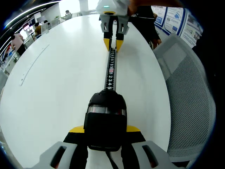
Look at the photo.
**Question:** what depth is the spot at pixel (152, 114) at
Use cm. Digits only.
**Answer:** 14.7

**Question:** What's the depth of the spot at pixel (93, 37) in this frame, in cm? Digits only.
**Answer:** 29.5

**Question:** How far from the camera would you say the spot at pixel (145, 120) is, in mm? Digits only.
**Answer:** 141

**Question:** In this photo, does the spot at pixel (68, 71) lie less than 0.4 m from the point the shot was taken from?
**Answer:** yes

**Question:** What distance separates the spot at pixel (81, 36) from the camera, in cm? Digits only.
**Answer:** 30.7

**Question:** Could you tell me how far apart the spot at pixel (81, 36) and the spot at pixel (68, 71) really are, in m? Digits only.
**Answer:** 0.257

